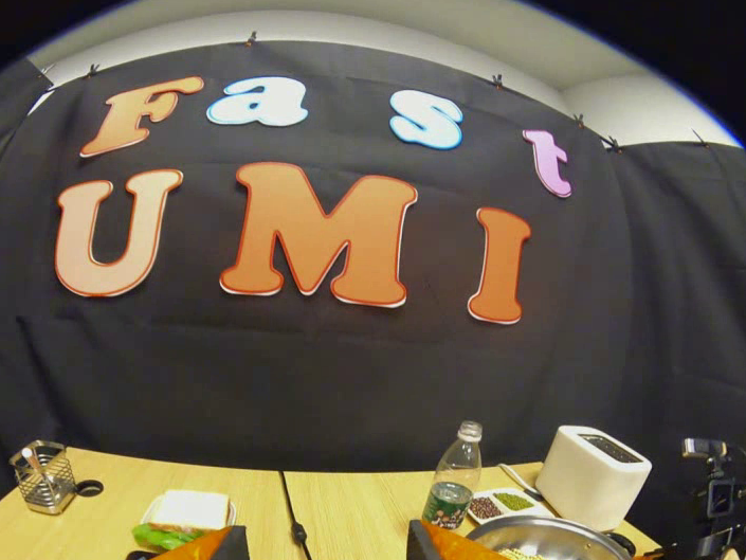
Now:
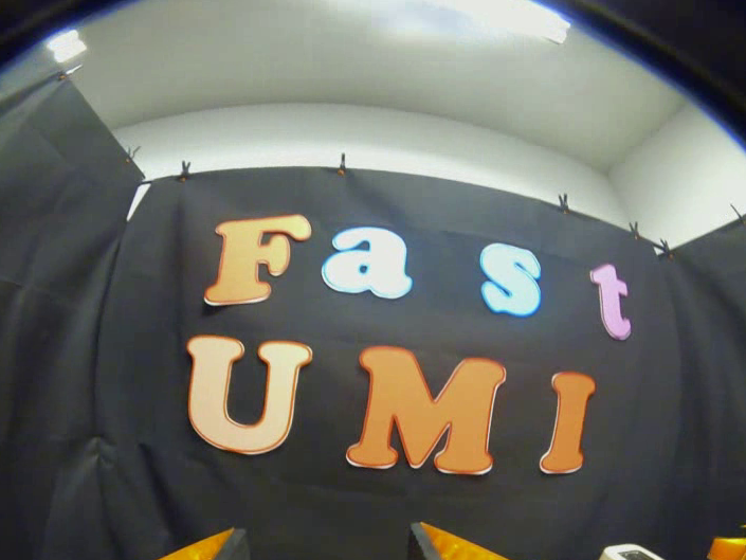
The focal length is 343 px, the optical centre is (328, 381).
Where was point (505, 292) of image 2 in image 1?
[418, 126]
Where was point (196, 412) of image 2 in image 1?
[61, 262]
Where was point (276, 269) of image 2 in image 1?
[158, 116]
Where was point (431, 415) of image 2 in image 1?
[323, 232]
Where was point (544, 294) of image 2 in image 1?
[466, 135]
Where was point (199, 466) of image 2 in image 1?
[68, 325]
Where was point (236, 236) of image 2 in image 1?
[124, 101]
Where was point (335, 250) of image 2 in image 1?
[226, 95]
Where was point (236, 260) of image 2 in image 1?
[119, 118]
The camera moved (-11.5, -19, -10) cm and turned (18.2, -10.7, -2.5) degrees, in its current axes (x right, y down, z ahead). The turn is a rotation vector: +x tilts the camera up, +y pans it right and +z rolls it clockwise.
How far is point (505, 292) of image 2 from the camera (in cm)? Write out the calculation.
In image 1: (418, 126)
Lens distortion: too large to triangulate
Depth ≈ 76.9 cm
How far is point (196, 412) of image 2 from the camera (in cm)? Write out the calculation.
In image 1: (61, 262)
Lens distortion: too large to triangulate
Depth ≈ 74.8 cm
